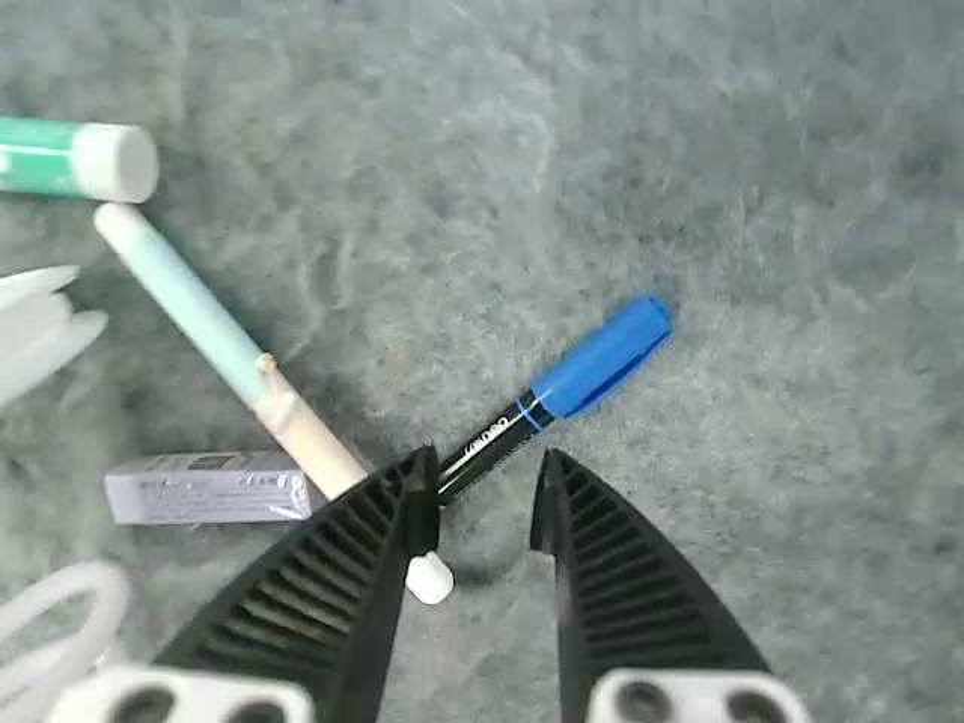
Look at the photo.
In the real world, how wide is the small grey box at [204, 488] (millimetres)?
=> About 21 mm
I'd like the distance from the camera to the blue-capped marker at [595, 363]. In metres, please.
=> About 0.180 m
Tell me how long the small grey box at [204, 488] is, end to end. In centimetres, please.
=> About 6.1 cm
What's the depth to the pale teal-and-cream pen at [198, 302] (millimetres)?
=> About 191 mm
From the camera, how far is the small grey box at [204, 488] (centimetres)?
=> About 19.2 cm
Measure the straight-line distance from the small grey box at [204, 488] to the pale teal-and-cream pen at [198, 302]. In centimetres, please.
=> About 5.2 cm
